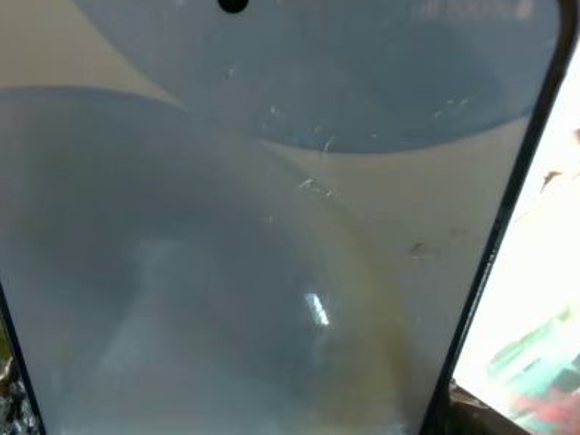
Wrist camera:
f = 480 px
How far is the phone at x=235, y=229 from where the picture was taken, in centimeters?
About 6.5 centimeters.
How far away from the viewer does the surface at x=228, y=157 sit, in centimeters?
About 6.0 centimeters.
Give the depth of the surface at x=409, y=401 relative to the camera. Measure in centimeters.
About 8.2 centimeters.
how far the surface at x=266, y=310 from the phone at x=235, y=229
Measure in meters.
About 0.014 meters.
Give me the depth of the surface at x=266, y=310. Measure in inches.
About 2.8 inches.
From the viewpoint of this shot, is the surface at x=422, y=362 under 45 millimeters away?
No.
